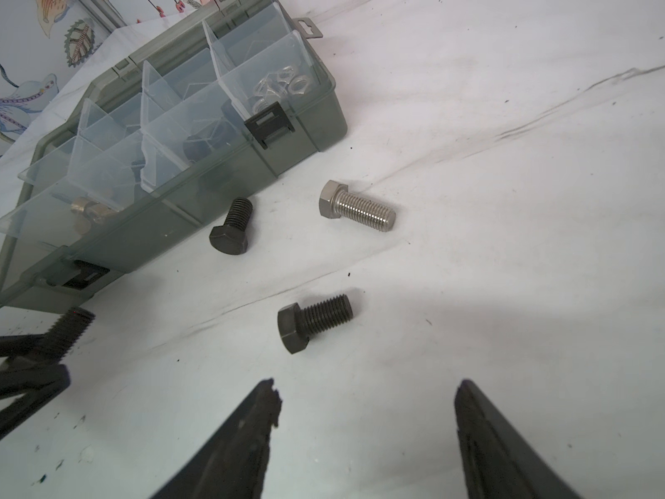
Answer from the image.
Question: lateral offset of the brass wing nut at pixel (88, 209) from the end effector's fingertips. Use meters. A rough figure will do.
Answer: I'd say 0.24 meters to the left.

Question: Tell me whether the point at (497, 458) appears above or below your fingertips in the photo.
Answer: The point at (497, 458) appears below the fingertips in the photo.

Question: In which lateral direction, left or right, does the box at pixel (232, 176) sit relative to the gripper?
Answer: The box at pixel (232, 176)? left.

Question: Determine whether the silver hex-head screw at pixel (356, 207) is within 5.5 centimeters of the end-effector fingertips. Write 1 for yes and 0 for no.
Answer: 0

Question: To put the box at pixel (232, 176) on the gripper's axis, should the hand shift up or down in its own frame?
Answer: The gripper should go up.

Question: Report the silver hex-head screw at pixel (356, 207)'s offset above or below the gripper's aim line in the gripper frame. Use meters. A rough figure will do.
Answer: You'd move 0.02 meters up.

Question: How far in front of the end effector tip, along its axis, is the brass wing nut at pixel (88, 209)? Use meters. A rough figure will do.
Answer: Around 0.17 meters to go.

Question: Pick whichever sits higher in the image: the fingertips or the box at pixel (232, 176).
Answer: The box at pixel (232, 176) is higher in the image.

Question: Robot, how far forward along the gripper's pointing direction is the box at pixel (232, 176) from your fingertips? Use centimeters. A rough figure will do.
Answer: 15 centimeters forward.

